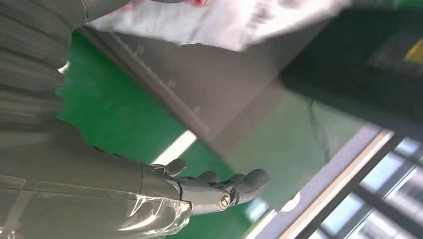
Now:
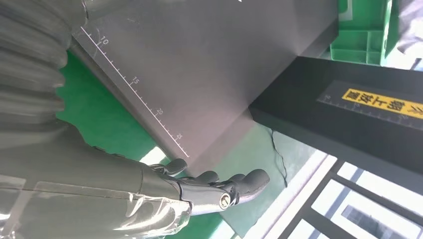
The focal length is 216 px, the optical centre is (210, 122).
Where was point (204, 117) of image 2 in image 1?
[225, 87]
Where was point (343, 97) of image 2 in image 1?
[408, 53]
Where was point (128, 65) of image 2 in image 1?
[130, 32]
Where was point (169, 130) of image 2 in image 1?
[184, 103]
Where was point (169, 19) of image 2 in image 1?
out of view
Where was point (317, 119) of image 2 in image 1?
[367, 84]
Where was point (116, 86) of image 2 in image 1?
[120, 57]
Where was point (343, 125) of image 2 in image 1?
[405, 91]
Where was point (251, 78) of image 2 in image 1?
[282, 37]
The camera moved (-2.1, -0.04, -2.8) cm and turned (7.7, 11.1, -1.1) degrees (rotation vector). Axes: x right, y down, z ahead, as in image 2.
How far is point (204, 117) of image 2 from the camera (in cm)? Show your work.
Match in image 1: (225, 87)
Lens distortion: small
Corrected for the turn = (225, 87) rotated by (-7.7, -11.1, 1.1) degrees = (183, 116)
Parallax in x = 183 - 204 = -21 px
Pixels from centre = 183 - 210 = -27 px
Depth = (focal length * move right - pixels from centre * move ahead) / parallax = (216 * (-2.1) - (-27) * (-2.8)) / (-21) = (-453.6 - 75.6) / (-21) = -529.2 / (-21) = 25.2 cm
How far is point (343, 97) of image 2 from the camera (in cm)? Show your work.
Match in image 1: (408, 53)
Lens distortion: small
Corrected for the turn = (408, 53) rotated by (-7.7, -11.1, 1.1) degrees = (339, 94)
Parallax in x = 339 - 343 = -4 px, too small to triangulate
Estimated depth: about 23.9 cm
